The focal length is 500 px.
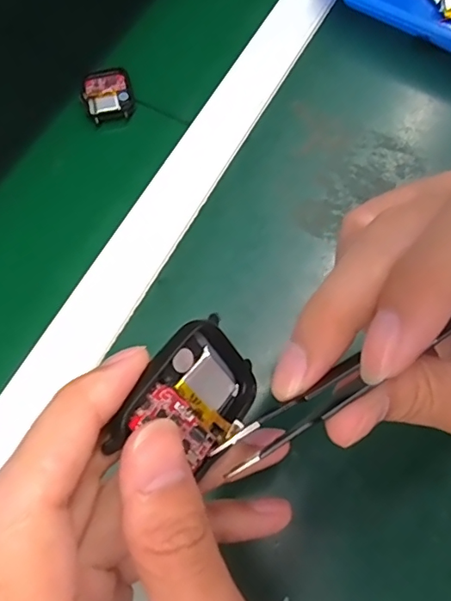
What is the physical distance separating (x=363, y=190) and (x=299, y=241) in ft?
0.200

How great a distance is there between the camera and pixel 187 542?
0.421ft

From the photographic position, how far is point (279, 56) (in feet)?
1.322

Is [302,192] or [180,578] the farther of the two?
[302,192]

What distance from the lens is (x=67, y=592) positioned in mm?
107

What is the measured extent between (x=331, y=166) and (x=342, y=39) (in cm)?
12.2

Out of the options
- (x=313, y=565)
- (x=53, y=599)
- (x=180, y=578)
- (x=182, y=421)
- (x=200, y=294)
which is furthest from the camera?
(x=200, y=294)

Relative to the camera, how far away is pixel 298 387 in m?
0.140

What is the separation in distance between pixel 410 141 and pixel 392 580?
11.13 inches

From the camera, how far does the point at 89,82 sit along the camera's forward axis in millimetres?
378

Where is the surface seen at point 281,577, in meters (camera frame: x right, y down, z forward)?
(0.030, 0.146, 0.274)

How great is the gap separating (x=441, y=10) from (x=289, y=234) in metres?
0.237

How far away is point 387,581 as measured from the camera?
272 millimetres

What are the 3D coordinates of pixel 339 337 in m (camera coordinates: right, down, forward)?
(0.031, 0.010, 0.136)

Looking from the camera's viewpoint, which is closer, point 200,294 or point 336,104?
point 200,294

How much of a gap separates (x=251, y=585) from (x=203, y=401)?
16.8 centimetres

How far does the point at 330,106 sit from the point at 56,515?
13.65 inches

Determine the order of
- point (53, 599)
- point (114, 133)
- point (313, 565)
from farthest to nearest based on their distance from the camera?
point (114, 133)
point (313, 565)
point (53, 599)

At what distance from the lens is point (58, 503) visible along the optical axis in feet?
0.360

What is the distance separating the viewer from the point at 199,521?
13.4cm

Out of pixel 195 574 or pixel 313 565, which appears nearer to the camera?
pixel 195 574

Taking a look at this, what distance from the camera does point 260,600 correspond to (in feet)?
0.887

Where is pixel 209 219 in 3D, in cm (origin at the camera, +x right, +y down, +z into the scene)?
(-1.1, -5.6, 34.2)
